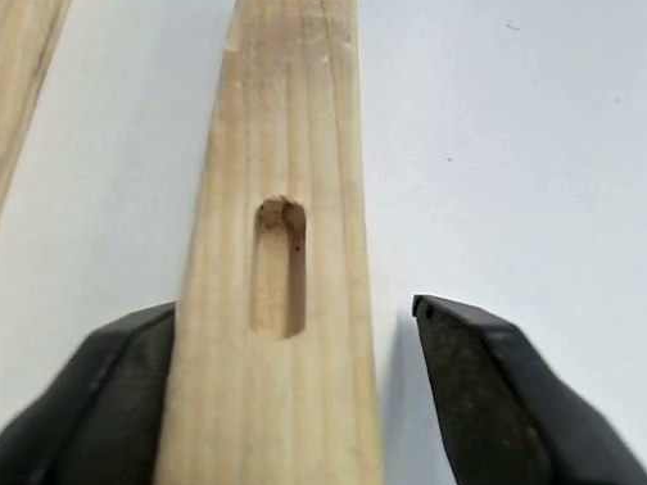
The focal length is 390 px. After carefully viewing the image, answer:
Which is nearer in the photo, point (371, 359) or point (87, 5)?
point (371, 359)

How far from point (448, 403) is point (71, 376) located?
71mm

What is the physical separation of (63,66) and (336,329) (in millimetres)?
127

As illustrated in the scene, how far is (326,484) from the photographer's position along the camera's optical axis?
6.4 cm

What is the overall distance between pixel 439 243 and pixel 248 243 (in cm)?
6.0

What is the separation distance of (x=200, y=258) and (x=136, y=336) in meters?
0.02

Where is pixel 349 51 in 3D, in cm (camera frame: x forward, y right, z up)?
(11.2, 0.7, 5.3)

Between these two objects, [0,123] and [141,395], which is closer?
[141,395]

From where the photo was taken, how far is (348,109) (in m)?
0.10

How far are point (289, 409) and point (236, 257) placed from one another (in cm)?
3.3

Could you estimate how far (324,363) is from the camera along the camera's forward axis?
0.07 metres

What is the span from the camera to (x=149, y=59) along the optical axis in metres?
0.13

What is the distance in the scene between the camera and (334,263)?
0.08 m

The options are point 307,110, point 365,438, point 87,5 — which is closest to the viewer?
point 365,438

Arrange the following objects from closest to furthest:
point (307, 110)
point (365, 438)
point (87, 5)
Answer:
point (365, 438) → point (307, 110) → point (87, 5)

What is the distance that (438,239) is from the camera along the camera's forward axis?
0.384 feet

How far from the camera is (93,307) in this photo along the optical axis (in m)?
0.10

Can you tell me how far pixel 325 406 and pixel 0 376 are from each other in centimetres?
8.0

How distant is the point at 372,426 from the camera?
0.07m

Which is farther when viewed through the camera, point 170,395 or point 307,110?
point 307,110

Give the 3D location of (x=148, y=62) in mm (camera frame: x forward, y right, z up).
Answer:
(133, -59, 60)

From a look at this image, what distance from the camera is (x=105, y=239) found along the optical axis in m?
0.11

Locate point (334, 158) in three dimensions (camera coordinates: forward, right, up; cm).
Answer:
(9.6, 0.3, 2.0)
